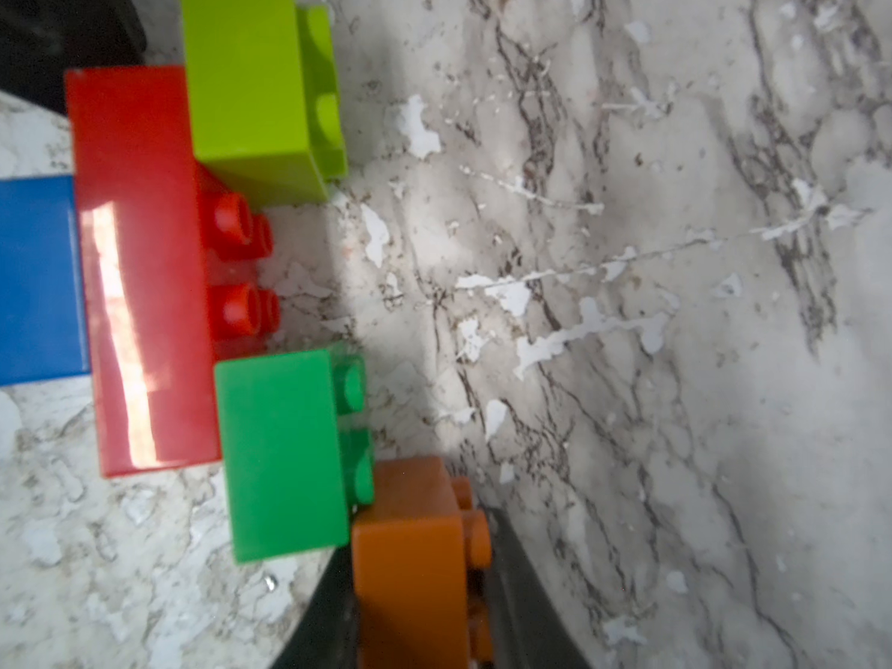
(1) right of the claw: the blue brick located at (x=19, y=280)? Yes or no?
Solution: no
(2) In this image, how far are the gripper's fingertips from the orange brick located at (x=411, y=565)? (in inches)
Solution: About 1.0 in.
